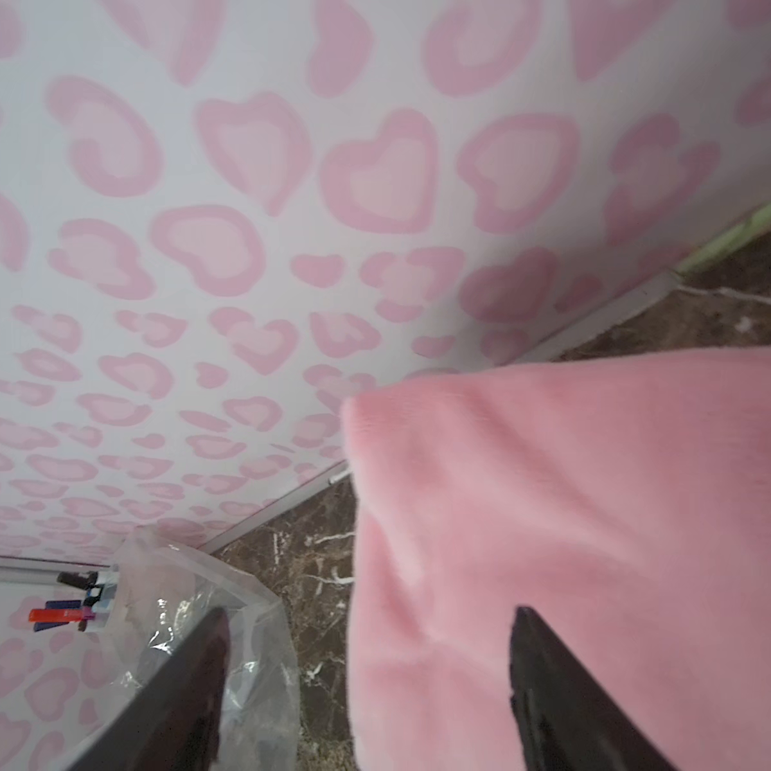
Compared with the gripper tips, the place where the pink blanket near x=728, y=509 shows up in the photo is higher.
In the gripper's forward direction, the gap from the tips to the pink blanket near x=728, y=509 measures 0.047 m.
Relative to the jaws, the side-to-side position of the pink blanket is 0.116 m right.
